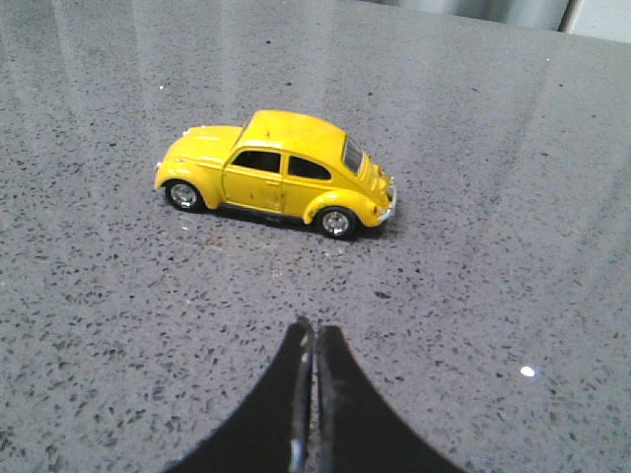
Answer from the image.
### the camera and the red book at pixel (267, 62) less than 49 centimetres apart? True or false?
Not found.

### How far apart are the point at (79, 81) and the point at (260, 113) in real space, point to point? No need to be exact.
About 16 centimetres.

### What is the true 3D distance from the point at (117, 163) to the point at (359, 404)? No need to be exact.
About 21 centimetres.

